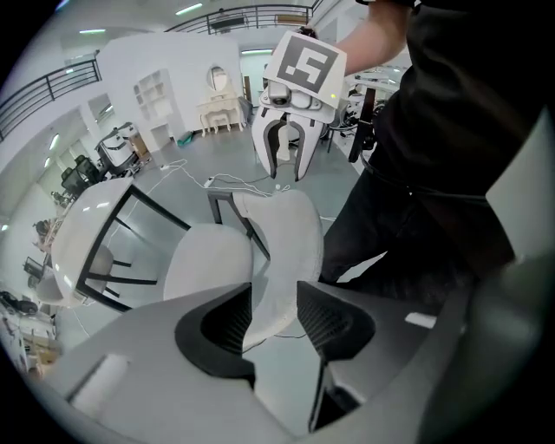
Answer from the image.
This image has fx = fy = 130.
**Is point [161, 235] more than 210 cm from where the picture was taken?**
no

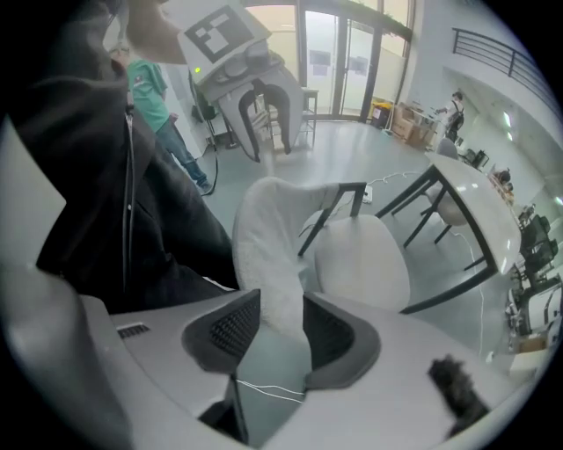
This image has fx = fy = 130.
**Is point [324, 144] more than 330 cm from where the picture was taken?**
no

